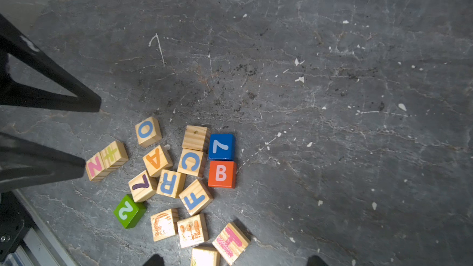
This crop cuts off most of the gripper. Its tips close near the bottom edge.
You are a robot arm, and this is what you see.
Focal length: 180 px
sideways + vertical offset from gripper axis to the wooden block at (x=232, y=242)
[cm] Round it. The alignment correction needed for the wooden block at (x=232, y=242) in the gripper's frame is 1 centimetre to the left and 8 centimetres down.
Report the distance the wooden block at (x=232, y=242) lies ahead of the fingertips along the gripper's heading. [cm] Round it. Along the gripper's pointing direction, the wooden block at (x=232, y=242) lies ahead of the fingertips by 8 centimetres.
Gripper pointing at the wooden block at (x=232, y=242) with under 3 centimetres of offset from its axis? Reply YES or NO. NO
